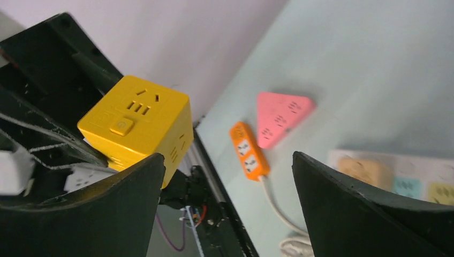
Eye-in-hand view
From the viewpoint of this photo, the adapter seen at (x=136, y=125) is 158 mm away.
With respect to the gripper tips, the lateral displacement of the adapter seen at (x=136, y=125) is 63 mm to the left.
